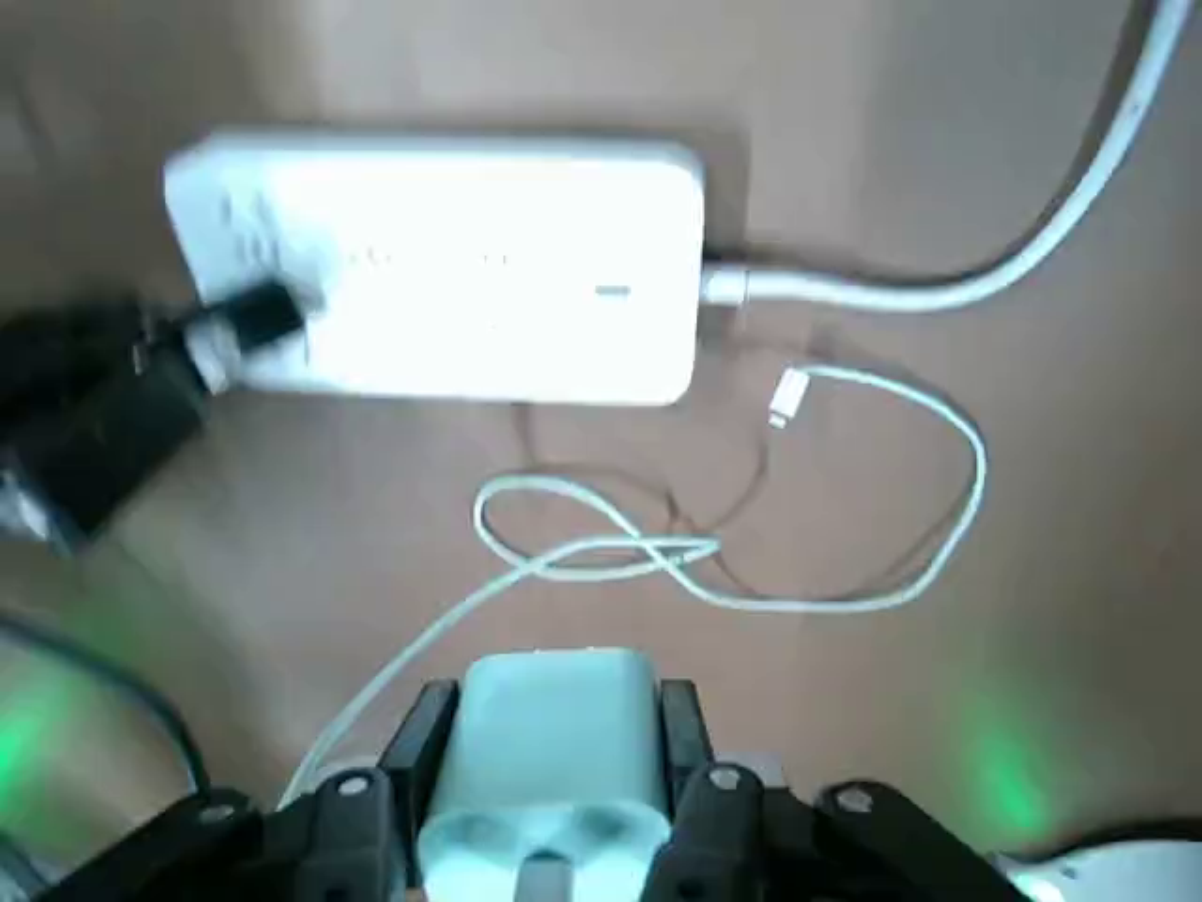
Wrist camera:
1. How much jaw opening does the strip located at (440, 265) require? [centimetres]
I'd estimate 9.4 centimetres.
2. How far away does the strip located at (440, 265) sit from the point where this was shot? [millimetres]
I'd say 250 millimetres.
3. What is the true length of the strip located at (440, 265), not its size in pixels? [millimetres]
183 millimetres end to end.
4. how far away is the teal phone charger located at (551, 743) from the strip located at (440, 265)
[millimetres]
The distance is about 176 millimetres.
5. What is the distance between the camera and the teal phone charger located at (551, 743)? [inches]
It's about 5.0 inches away.
